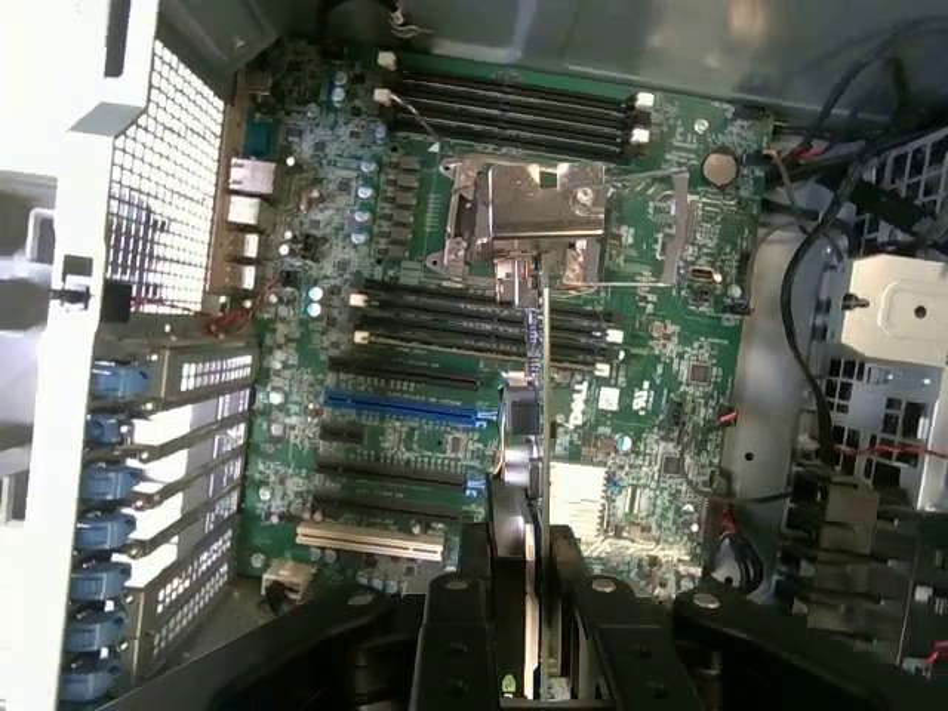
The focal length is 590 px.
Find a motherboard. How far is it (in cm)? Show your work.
Position in the image: (433, 171)
Opposite edges: (260, 306), (735, 364)
Span in the image = sqrt((735 - 260)**2 + (364 - 306)**2) = 479 px
Physical span ~ 28.4 cm
Distance from the camera = focal length * physical span / span in the image = 590 * 28.4 / 479 = 35.0 cm
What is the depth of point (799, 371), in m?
0.36
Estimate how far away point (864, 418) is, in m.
0.32
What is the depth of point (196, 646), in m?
0.29
